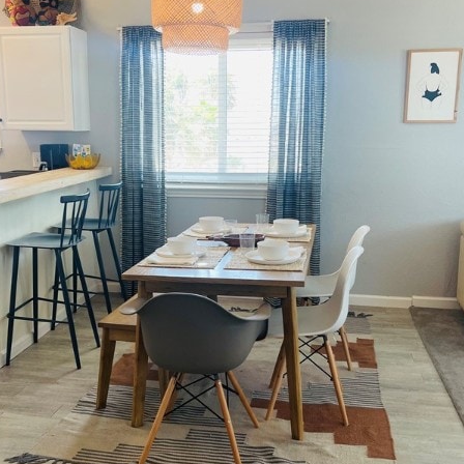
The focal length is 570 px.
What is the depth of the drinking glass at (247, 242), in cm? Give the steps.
Opposite edges: (246, 231), (246, 252)
True size ~ 11.2 cm
Size in pixels = 252 - 231 = 21 px
Distance from the camera = focal length * true size / size in pixels = 570 * 11.2 / 21 = 304.0 cm
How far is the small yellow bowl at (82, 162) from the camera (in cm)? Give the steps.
Opposite edges: (68, 163), (100, 160)
True size ~ 25.6 cm
Size in pixels = sqrt((100 - 68)**2 + (163 - 160)**2) = 32 px
Distance from the camera = focal length * true size / size in pixels = 570 * 25.6 / 32 = 456.0 cm
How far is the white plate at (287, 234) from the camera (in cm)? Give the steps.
Opposite edges: (263, 233), (310, 236)
True size ~ 26.6 cm
Size in pixels = sqrt((310 - 263)**2 + (236 - 233)**2) = 47 px
Distance from the camera = focal length * true size / size in pixels = 570 * 26.6 / 47 = 322.6 cm
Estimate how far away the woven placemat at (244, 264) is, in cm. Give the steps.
Opposite edges: (225, 260), (306, 260)
True size ~ 37.8 cm
Size in pixels = 306 - 225 = 81 px
Distance from the camera = focal length * true size / size in pixels = 570 * 37.8 / 81 = 266.0 cm
